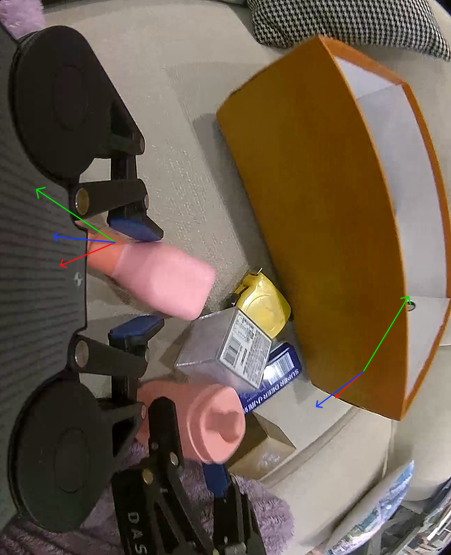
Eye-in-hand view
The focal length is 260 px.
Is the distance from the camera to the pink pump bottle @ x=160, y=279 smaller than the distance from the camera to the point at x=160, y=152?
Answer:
yes
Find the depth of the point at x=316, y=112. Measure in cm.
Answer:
It's roughly 11.9 cm from the lens.
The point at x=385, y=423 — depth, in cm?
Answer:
Its depth is about 43.0 cm.
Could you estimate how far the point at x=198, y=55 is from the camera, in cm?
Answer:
Estimated at 18.1 cm.
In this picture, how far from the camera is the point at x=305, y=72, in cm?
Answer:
Approximately 10.7 cm.
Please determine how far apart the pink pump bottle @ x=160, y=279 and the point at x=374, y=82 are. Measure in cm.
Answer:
That's roughly 29.5 cm.
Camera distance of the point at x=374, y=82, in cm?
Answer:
Roughly 18.2 cm.
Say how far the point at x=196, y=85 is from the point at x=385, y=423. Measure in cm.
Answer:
Around 67.7 cm.
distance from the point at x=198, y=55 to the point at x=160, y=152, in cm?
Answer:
Estimated: 12.1 cm.
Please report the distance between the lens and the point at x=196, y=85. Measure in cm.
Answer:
18.3 cm from the camera.
